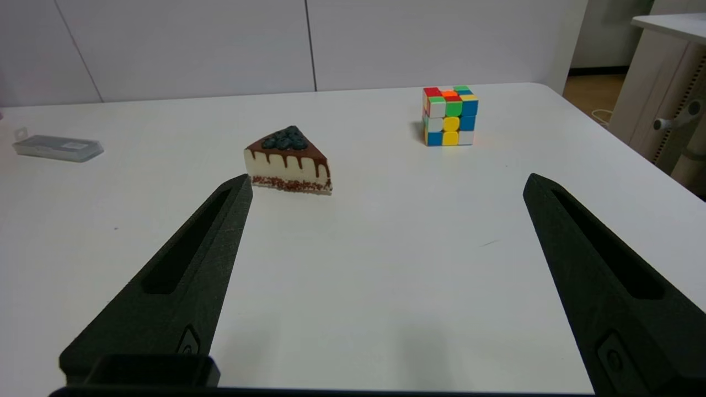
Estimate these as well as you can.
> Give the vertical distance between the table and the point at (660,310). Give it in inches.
About 5.8 in
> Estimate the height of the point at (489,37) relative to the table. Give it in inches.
About 3.1 in
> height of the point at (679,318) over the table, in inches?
About 5.8 in
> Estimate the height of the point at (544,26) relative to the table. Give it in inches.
About 3.6 in
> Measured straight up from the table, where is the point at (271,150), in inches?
About 1.8 in
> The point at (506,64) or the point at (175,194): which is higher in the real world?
The point at (506,64)
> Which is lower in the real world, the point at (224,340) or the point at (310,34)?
The point at (224,340)
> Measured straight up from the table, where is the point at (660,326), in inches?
About 5.8 in
